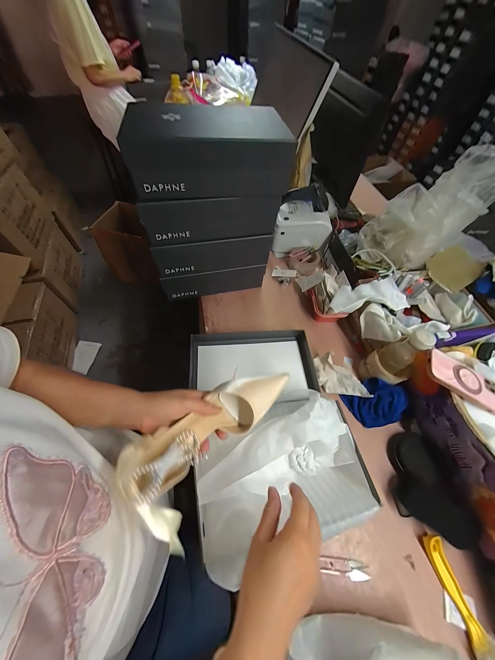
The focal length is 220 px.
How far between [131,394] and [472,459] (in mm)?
597

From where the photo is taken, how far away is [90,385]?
1.055 feet

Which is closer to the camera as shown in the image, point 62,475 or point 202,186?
point 62,475

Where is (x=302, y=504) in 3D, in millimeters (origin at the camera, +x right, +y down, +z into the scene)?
(65, 206, 261)

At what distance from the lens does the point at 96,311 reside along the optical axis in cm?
130.7

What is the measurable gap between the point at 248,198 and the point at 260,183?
0.040 meters

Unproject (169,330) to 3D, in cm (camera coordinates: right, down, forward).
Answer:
(-49.9, 0.5, 142.0)

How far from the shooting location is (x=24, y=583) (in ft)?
0.538

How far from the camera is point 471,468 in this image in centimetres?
40.2

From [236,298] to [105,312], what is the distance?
3.367 ft

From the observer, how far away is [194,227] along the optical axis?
0.543m

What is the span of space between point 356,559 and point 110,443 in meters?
0.474

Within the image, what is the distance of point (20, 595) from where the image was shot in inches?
6.20

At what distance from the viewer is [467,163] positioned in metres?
0.513

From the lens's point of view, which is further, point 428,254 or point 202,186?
point 428,254

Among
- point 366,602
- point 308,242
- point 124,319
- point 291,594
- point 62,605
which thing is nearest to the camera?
point 62,605

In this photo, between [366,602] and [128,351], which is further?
[128,351]

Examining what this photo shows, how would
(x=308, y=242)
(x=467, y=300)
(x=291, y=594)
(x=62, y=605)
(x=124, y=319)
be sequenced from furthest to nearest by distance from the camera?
(x=124, y=319), (x=308, y=242), (x=467, y=300), (x=291, y=594), (x=62, y=605)

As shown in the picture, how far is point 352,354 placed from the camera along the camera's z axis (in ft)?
2.124

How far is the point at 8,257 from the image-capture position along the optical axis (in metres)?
0.809

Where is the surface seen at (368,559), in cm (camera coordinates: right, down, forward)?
(21.7, 40.9, 39.5)

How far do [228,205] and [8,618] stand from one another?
57.6cm

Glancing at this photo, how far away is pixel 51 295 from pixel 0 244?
283mm
